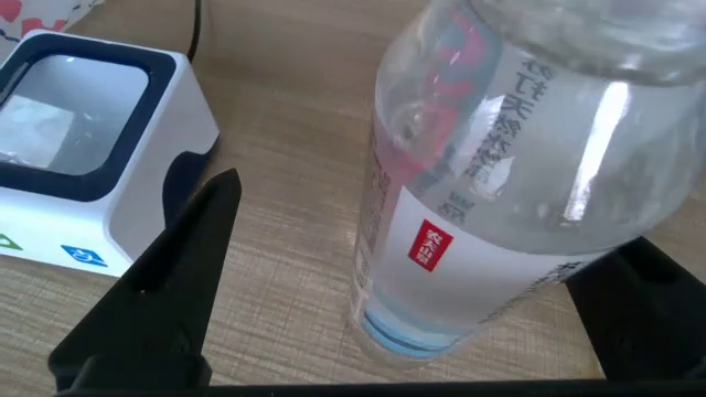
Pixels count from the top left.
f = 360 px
which nearer the spot at pixel <368, 57> or the spot at pixel <373, 364>: the spot at pixel <373, 364>
depth at the spot at pixel <13, 260>: 178mm
the spot at pixel <382, 22> or the spot at pixel <517, 369> in front: the spot at pixel <517, 369>
the spot at pixel <127, 75> compared to the spot at pixel <71, 183>, nearer: the spot at pixel <71, 183>
